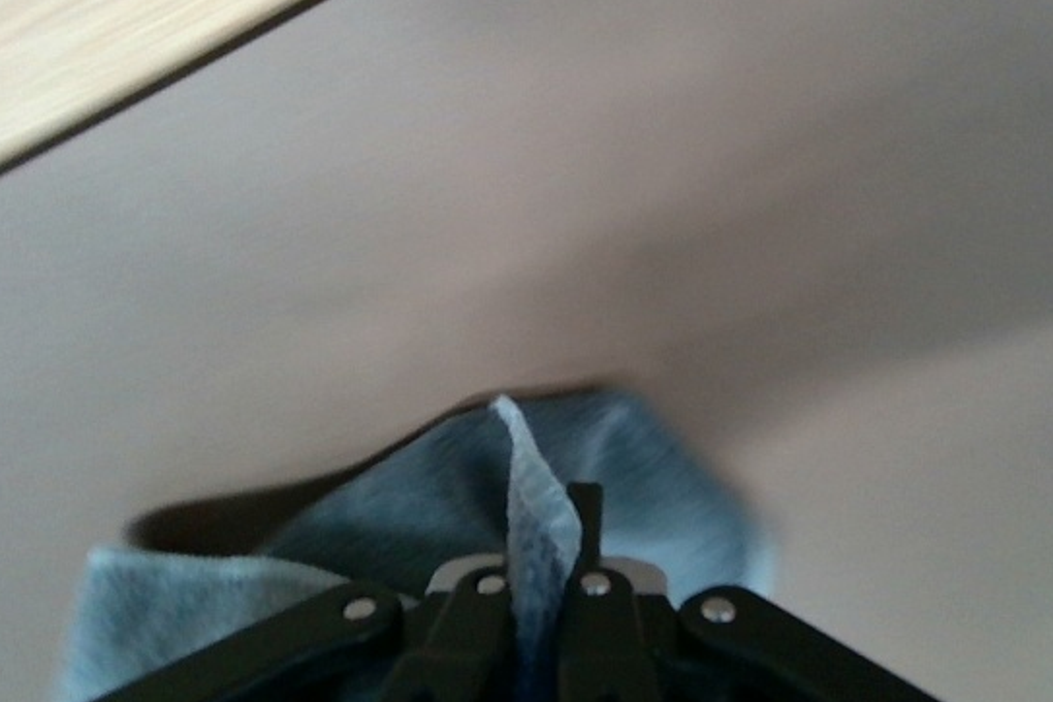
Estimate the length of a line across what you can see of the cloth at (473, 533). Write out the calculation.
Real size: about 17.4 cm
Opposite edges: (71, 625), (714, 478)
Size in the image = sqrt((714 - 71)^2 + (625 - 478)^2) = 660 px
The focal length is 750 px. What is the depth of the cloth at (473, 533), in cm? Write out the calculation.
Distance from the camera = focal length * real size / size in the image = 750 * 17.4 / 660 = 19.8 cm
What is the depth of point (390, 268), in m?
0.185
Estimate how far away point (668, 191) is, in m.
0.180
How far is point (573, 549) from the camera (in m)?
0.127
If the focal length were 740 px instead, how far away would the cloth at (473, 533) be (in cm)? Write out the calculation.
Distance from the camera = focal length * real size / size in the image = 740 * 17.4 / 660 = 19.5 cm
